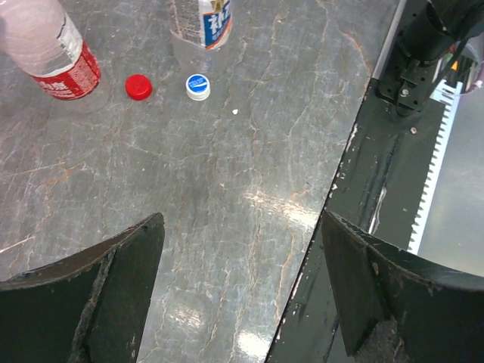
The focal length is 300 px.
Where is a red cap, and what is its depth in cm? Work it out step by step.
Location: (138, 86)
Endpoints: (128, 77), (148, 96)
Size in the image = sqrt((148 - 128)**2 + (96 - 77)**2) = 28 px
Actual size ~ 3.3 cm
Distance from the camera = focal length * actual size / size in the image = 300 * 3.3 / 28 = 35.4 cm
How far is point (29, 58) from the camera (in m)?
0.252
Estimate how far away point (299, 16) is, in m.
0.428
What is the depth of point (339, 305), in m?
0.122
